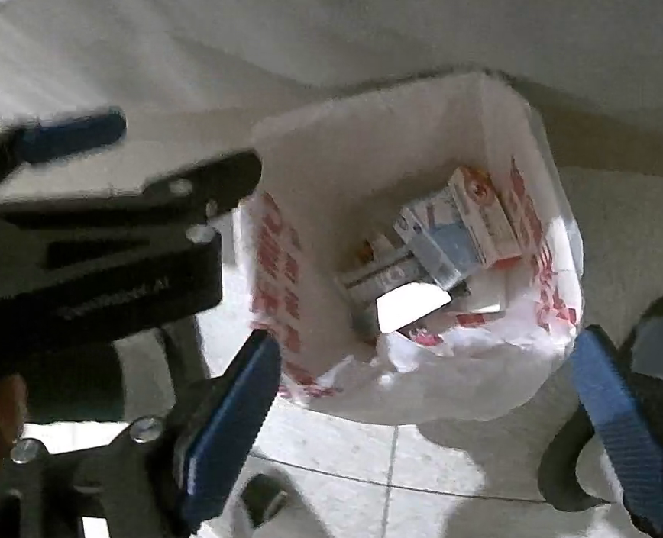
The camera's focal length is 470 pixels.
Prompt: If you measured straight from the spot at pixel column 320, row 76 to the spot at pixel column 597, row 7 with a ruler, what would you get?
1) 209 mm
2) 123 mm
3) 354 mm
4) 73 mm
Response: 1

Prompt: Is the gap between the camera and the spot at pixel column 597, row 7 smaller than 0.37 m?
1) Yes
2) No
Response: 1

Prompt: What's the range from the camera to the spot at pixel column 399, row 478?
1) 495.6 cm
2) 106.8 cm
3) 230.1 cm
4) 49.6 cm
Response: 4

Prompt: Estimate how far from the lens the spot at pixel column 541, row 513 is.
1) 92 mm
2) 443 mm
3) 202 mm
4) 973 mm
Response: 2

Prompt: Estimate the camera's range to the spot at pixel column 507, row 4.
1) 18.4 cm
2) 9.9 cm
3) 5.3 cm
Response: 1

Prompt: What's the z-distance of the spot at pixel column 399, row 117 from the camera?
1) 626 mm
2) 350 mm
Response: 2

